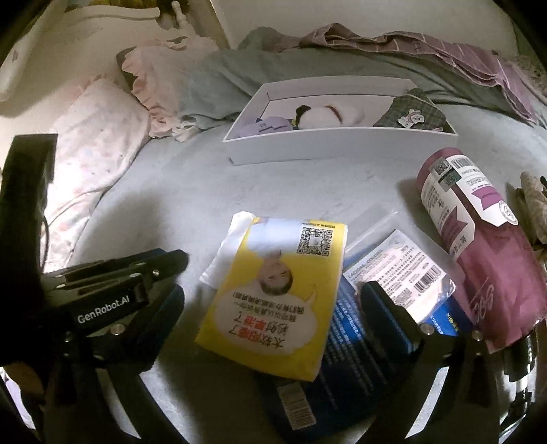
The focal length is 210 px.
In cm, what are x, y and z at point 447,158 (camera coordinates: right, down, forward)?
(11.6, -4.4, 9.8)

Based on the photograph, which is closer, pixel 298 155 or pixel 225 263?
pixel 225 263

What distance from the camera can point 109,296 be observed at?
0.244 ft

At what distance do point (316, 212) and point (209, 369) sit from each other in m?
0.14

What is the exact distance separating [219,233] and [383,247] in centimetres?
13.2

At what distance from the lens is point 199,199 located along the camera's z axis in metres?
0.23

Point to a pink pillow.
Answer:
(92, 154)

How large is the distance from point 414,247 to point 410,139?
117mm

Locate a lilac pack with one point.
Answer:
(263, 128)

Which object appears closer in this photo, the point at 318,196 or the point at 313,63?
the point at 318,196

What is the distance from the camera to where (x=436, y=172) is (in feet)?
0.33

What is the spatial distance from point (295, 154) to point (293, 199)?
0.07 m

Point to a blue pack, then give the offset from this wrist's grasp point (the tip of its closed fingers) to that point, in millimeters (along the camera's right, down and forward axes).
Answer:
(345, 348), offset (38, 28, -38)

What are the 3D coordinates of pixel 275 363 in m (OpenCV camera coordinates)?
(0.002, 0.064, 0.083)

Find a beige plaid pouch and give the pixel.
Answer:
(533, 208)

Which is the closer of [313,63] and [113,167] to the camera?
[313,63]

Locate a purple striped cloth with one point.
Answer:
(444, 44)

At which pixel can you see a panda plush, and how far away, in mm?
(325,116), 200 mm

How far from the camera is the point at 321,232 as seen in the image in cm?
12.7

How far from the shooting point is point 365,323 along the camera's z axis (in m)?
0.10

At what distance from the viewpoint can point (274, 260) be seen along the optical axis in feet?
0.40

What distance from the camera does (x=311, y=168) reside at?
20.5cm

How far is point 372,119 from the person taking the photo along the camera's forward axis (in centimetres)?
23.9
